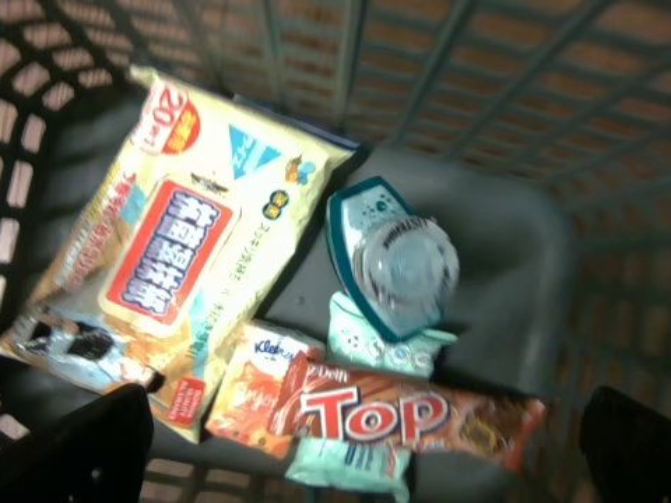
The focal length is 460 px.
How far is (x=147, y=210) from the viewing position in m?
0.261

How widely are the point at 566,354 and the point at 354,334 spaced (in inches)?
5.74

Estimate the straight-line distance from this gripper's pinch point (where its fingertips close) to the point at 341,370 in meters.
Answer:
0.183

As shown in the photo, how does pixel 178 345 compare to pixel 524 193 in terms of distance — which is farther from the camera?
pixel 524 193

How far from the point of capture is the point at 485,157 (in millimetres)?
278

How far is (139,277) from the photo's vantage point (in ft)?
0.896

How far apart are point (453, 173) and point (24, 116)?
267 mm

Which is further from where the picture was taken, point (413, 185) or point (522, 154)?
point (413, 185)

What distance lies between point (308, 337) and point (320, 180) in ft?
0.335

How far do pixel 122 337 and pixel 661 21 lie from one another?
29.4 cm

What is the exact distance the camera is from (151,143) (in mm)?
251

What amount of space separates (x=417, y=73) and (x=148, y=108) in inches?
5.71

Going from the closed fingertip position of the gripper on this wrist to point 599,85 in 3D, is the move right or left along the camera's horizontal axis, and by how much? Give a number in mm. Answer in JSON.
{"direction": "right", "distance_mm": 98}

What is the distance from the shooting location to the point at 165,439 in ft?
0.976

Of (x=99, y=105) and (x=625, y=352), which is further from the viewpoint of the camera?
(x=99, y=105)

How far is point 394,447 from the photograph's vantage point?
0.281m

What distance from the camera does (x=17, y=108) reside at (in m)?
0.267

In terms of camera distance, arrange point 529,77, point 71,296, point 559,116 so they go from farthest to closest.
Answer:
point 71,296
point 559,116
point 529,77

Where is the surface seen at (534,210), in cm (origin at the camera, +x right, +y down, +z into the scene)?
(14.3, -2.9, 31.6)

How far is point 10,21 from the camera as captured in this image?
228 millimetres

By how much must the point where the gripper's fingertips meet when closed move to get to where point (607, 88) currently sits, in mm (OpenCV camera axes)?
(102, -98, 76)

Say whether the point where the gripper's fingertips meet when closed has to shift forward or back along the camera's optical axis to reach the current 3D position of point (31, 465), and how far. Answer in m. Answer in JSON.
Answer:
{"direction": "back", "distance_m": 0.028}

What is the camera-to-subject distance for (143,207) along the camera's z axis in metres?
0.260

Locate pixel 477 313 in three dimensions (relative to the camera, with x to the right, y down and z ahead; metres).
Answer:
(0.100, 0.044, 0.314)

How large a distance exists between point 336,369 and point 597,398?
19.8 cm

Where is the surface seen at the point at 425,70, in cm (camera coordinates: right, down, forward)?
(3.9, -7.8, 19.3)

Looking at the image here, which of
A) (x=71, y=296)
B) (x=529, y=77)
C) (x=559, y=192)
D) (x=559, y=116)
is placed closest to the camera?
(x=529, y=77)
